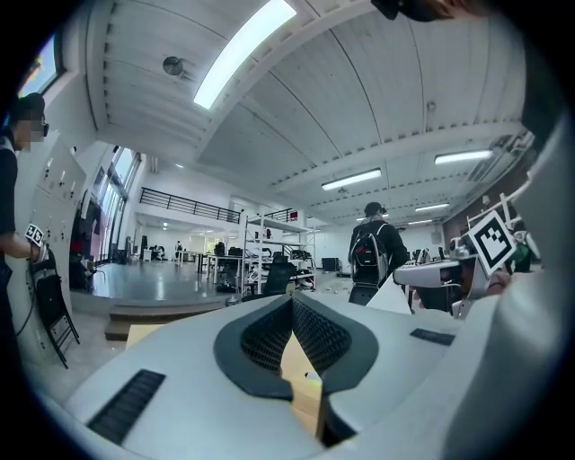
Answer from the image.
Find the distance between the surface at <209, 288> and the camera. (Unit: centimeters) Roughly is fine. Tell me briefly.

From the viewpoint of this photo, the surface at <209, 288> is 260 cm away.

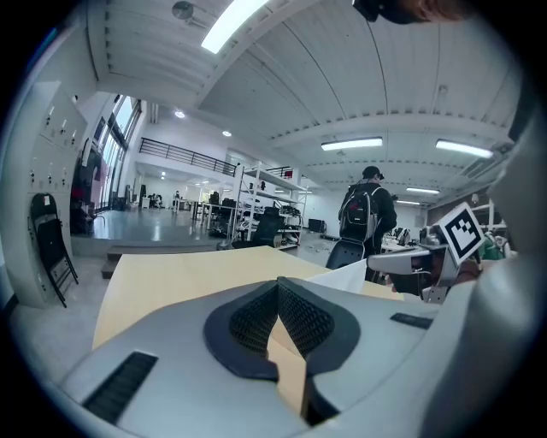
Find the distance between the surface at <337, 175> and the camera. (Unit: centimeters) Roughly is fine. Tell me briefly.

From the viewpoint of this photo, the surface at <337, 175> is 459 cm away.

